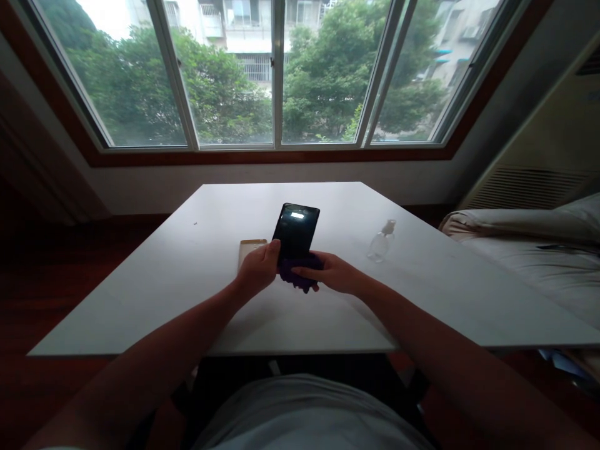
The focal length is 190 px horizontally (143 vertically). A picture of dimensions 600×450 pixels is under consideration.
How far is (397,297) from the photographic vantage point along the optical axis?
1.084 ft

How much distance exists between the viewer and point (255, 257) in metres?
0.33

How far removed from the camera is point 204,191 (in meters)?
0.97

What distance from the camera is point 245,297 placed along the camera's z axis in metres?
0.31

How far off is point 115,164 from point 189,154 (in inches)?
27.36

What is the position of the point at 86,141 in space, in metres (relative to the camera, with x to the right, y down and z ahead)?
(-1.682, -0.883, 1.291)

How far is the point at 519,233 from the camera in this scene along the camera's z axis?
4.306 feet

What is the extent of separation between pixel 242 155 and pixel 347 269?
1818 mm

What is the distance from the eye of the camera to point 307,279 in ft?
1.15

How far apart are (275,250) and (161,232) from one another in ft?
1.49

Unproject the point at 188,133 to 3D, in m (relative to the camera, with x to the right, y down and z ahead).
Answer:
(-0.880, -0.961, 1.412)

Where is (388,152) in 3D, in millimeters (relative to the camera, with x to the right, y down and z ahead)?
(838, -932, 2034)

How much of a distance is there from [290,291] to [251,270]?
13.7cm

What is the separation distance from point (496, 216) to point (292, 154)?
5.192 ft

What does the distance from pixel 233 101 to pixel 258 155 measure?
672.7 centimetres

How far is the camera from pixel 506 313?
1.519 ft

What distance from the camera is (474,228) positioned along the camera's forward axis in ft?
4.81

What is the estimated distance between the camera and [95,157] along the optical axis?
1.39 meters
